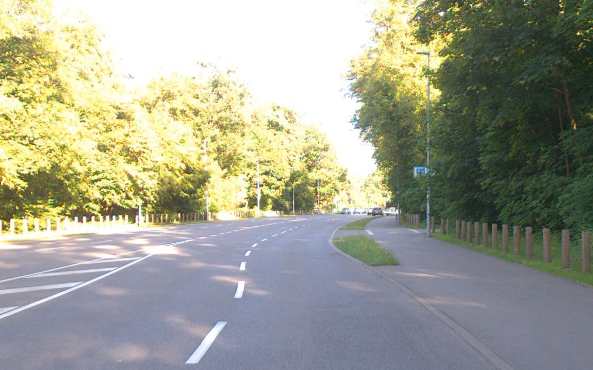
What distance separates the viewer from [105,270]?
1890 centimetres

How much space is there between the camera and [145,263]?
2132cm

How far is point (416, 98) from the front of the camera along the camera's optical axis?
5970 centimetres

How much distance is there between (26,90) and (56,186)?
40.2ft

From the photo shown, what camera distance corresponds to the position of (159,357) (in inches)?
336

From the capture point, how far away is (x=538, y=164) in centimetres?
2843

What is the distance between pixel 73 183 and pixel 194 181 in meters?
24.5

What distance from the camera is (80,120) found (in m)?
51.0

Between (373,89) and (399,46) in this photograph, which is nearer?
(373,89)

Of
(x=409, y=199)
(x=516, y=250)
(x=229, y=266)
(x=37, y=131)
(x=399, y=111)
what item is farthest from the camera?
(x=409, y=199)

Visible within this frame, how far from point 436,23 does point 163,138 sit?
4650 cm

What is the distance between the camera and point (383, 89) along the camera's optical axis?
62.0 m

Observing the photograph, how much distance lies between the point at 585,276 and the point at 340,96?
52.8 m

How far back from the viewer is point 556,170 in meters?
28.1

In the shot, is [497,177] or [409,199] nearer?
[497,177]

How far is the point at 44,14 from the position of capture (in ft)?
140

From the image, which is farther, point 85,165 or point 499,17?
point 85,165

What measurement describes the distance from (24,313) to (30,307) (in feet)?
2.08

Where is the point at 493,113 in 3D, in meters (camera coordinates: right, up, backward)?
(6.86, 2.38, -28.68)

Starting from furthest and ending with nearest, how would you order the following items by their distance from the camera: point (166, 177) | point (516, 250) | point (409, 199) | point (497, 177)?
point (166, 177)
point (409, 199)
point (497, 177)
point (516, 250)

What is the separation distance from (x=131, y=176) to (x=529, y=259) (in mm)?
46073

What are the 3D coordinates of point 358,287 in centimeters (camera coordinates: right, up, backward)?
(115, -182, -1546)

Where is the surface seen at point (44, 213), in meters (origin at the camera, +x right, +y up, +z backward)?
(-14.86, -1.60, -50.03)
